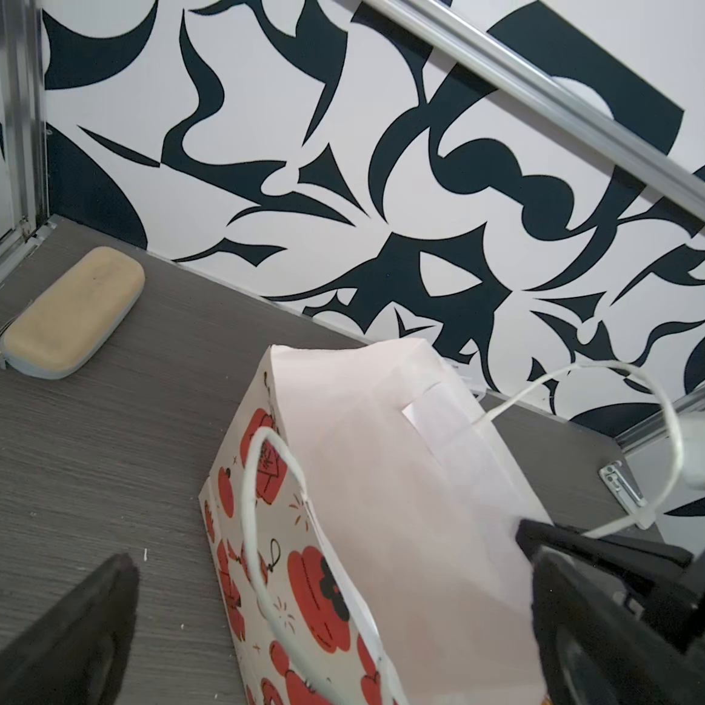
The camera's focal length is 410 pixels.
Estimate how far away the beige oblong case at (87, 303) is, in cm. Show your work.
Physical size ≈ 17.6 cm
Edge pixels: (19, 370), (133, 259)
Size in the image = √((133 − 19)² + (370 − 259)²) = 159 px
Depth = focal length × physical size ÷ size in the image = 410 × 17.6 ÷ 159 = 45.4 cm
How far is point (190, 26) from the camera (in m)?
0.446
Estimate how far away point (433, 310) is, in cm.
69.9
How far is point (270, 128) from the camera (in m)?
0.516
